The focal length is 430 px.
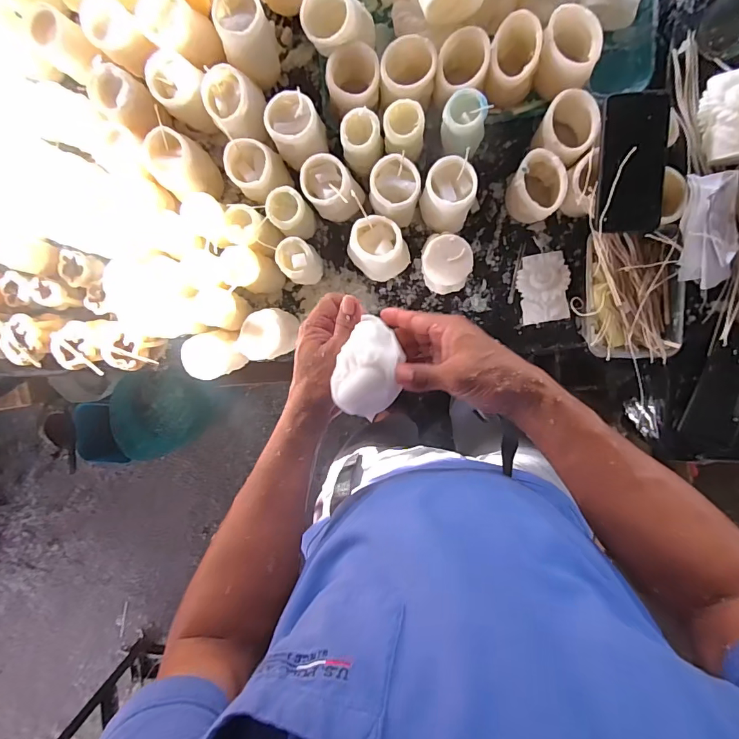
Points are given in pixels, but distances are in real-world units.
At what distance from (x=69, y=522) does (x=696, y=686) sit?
1728mm

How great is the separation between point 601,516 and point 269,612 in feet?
1.009

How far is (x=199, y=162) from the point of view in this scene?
590 mm

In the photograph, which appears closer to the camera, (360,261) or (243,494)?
(243,494)

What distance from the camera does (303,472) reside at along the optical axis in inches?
16.80

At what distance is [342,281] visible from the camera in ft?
2.130

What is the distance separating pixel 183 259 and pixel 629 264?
1.894ft

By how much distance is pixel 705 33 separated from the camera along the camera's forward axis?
1.671 feet

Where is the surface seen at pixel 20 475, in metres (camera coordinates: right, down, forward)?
(-1.150, 0.350, 1.421)

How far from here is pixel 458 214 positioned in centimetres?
54.5

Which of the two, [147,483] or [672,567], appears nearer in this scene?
[672,567]

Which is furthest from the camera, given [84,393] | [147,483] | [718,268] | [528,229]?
[147,483]

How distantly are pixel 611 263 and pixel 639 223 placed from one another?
0.174 ft

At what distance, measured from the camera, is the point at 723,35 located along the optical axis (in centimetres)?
49.9

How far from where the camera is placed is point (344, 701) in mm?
201

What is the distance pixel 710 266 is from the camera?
19.87 inches

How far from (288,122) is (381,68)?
0.134m

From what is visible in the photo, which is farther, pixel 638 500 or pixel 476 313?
pixel 476 313

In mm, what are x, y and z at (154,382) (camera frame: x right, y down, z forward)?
(-601, 37, 1205)

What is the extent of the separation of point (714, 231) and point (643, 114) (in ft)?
0.518

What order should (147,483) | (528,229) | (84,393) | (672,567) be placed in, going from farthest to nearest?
(147,483) > (84,393) > (528,229) > (672,567)

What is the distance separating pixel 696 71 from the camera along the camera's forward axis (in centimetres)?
52.1

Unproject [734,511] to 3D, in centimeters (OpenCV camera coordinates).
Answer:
(112.1, 43.6, 132.3)
